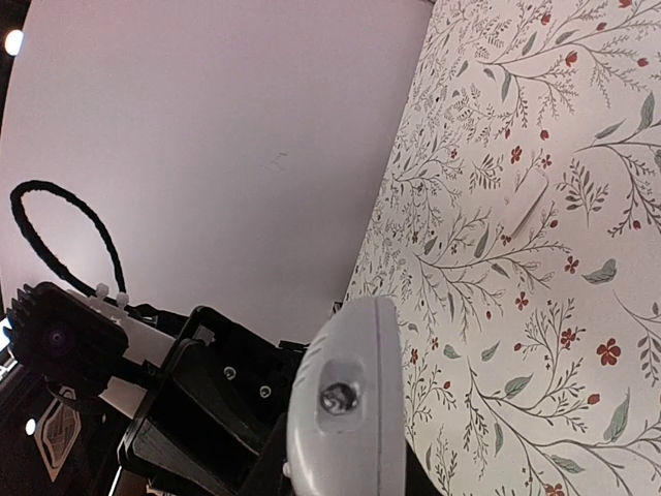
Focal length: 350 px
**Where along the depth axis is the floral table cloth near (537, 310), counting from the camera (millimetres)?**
227 mm

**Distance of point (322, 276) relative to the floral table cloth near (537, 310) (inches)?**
23.1 in

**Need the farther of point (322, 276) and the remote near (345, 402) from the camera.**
Point (322, 276)

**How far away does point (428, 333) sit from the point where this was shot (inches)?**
14.9 in

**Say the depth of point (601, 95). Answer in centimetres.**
18.9 cm

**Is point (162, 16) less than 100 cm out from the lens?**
Yes

